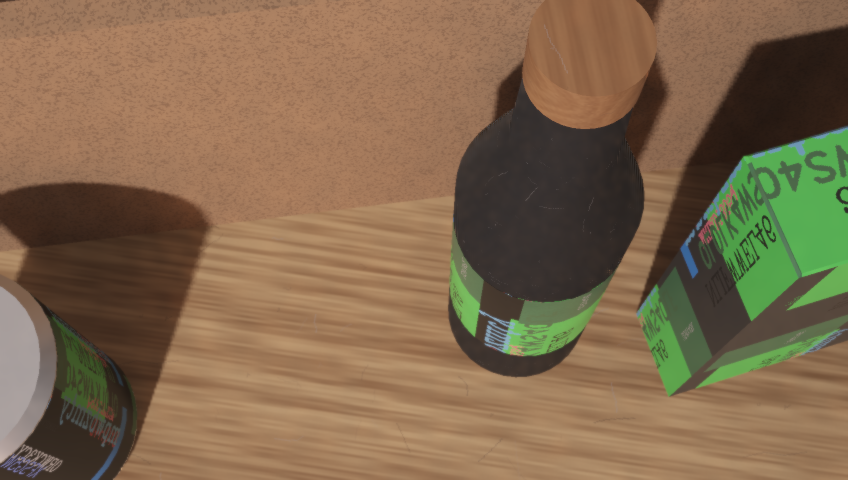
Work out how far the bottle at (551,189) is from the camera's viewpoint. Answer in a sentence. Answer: That's 291 millimeters.
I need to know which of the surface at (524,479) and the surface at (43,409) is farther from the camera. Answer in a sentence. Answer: My answer is the surface at (524,479).
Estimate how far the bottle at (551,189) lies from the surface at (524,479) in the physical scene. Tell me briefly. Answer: Estimated: 186 millimeters.
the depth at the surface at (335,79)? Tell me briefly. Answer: Estimated at 365 millimeters.
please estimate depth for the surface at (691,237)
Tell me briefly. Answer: Around 364 millimeters.
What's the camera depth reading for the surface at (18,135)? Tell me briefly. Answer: Around 373 millimeters.
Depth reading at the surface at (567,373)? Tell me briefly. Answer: Close to 453 millimeters.
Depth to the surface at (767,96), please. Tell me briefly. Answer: Somewhere near 424 millimeters.
